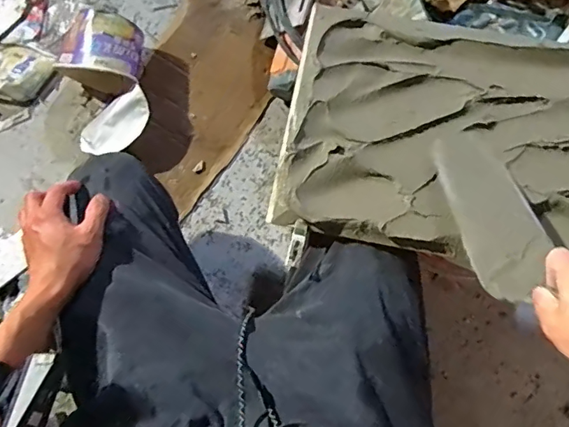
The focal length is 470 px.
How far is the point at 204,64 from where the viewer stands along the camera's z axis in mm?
893

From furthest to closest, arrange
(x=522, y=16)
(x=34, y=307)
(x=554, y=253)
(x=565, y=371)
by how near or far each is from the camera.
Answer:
(x=522, y=16)
(x=565, y=371)
(x=34, y=307)
(x=554, y=253)

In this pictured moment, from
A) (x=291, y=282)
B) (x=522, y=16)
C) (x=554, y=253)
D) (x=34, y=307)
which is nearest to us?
(x=554, y=253)

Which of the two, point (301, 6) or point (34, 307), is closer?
point (34, 307)

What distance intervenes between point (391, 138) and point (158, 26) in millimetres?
597

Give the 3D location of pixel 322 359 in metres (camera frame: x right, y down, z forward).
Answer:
(0.042, 0.153, 0.509)

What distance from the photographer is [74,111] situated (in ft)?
2.993

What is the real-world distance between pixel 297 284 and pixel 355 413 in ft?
0.506

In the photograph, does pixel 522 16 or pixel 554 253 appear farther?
pixel 522 16

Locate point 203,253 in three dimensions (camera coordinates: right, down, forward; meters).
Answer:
(-0.140, 0.067, 0.840)

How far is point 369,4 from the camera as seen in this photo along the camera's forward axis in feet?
2.763

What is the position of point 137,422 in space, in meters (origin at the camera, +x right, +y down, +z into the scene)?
(-0.147, 0.209, 0.503)

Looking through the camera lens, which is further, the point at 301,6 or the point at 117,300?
the point at 301,6

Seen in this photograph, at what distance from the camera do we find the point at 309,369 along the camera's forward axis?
506mm

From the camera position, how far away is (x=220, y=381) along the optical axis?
1.743 ft

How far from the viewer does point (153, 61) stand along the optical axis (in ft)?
2.924

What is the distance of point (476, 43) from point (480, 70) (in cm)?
3.9

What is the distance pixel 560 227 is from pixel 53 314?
57.1 centimetres

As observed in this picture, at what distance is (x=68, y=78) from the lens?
2.993 feet

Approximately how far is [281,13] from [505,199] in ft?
1.744

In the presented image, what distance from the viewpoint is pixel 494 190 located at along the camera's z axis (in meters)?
0.524

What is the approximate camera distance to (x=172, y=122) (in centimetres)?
85.9

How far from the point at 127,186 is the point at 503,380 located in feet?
2.148
